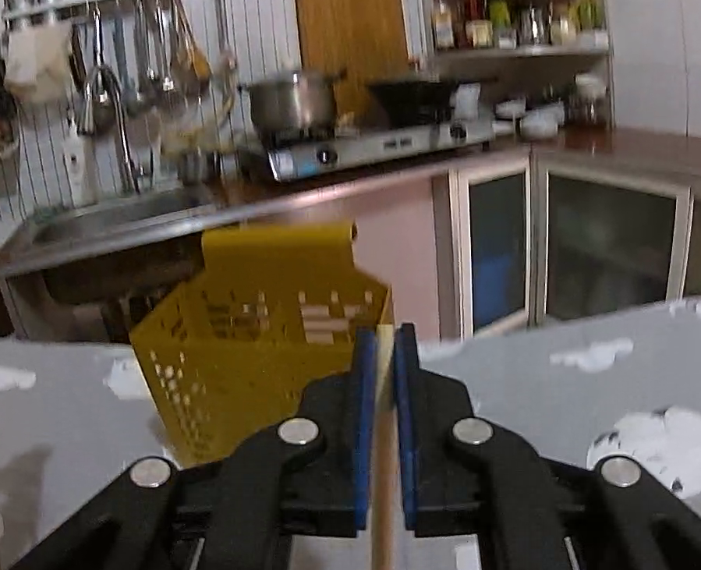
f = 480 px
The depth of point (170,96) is 131 centimetres.
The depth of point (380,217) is 127 centimetres.
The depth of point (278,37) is 147 centimetres.
